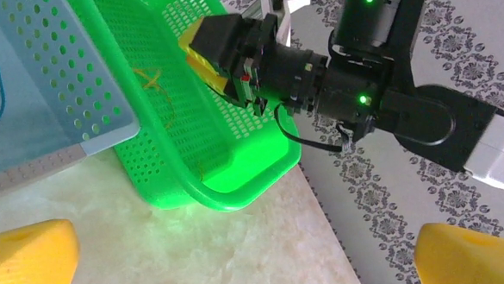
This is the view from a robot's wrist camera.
The green basket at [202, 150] sits 36.4 centimeters from the gripper's fingertips.
